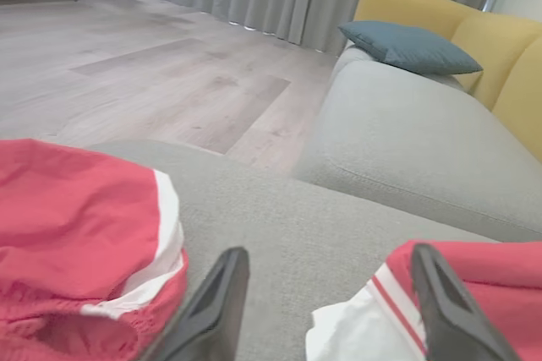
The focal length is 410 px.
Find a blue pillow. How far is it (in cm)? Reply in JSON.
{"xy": [404, 46], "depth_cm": 163.0}
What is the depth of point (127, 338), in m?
0.221
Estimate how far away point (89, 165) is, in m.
0.293
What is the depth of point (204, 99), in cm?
171.7
